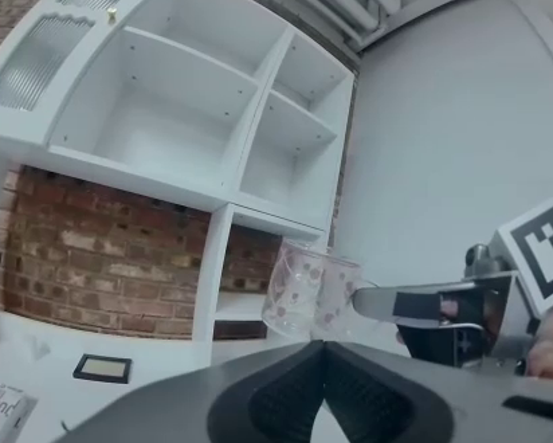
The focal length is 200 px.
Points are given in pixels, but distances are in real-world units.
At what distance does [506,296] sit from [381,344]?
773mm

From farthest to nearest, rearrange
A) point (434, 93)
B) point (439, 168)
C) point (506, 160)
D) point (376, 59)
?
1. point (376, 59)
2. point (434, 93)
3. point (439, 168)
4. point (506, 160)

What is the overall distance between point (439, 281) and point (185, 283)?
0.895 meters

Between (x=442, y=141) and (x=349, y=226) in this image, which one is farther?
(x=349, y=226)

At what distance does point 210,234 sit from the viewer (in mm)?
601

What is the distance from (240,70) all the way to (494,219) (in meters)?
1.079

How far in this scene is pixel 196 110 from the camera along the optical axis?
0.660 m

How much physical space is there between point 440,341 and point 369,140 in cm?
107.0

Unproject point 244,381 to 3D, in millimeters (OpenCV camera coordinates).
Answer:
(-14, 56, 61)

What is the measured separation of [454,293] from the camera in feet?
0.335

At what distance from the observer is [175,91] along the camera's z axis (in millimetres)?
578

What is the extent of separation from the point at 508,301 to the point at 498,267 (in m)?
0.035

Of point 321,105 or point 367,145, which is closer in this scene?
point 321,105

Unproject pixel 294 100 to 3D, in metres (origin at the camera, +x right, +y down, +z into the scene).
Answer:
(0.062, -0.545, 0.850)

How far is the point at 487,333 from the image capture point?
8.0 centimetres

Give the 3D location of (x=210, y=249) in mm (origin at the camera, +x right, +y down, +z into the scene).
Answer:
(-180, 72, 548)

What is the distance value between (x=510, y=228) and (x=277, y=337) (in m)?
0.721

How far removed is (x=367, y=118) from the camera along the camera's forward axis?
1.035 m

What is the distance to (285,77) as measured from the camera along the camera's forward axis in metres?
0.785

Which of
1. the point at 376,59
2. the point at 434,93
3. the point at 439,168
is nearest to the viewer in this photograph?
the point at 439,168

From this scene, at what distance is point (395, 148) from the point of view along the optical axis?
2.735 ft

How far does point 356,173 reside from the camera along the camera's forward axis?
3.271 ft

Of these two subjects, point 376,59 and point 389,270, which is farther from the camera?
point 376,59
